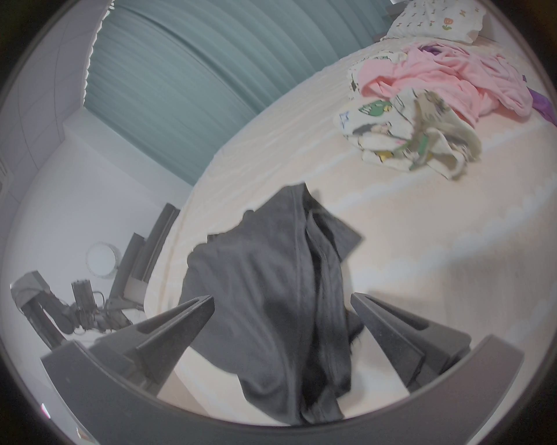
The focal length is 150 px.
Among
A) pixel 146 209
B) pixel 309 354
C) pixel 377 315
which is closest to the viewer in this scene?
pixel 377 315

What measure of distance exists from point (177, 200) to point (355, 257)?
8.582 feet

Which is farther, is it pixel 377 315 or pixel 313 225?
pixel 313 225

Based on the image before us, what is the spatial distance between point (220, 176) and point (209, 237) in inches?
16.98

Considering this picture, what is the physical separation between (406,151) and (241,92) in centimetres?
161.3

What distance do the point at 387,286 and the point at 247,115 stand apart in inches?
68.37

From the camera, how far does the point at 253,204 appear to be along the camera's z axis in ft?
0.923

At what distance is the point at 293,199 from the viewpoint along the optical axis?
6.33 inches

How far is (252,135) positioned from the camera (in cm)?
65.6

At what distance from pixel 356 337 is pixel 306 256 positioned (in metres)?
0.075

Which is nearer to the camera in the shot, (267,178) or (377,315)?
(377,315)

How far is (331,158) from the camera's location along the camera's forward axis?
0.199m

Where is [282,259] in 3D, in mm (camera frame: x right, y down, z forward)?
(4, 34, 137)

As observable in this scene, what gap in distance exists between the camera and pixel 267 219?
0.585ft

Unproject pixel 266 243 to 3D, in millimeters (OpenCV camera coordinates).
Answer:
(-13, 21, 157)

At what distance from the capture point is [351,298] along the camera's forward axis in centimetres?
8.9

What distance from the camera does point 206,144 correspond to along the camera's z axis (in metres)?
1.664

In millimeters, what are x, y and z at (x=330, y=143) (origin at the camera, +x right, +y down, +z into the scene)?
(84, -128, 217)

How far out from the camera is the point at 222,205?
396mm

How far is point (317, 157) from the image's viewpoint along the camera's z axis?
22.2 centimetres

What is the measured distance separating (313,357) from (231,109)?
180.5 cm

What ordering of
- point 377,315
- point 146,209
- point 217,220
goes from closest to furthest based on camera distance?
point 377,315 → point 217,220 → point 146,209
